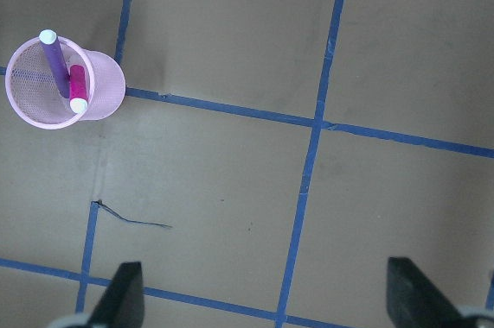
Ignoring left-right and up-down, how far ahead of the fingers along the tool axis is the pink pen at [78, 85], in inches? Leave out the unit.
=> 9.6
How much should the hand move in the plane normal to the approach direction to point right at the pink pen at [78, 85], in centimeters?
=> left by 16.4 / up by 7.0
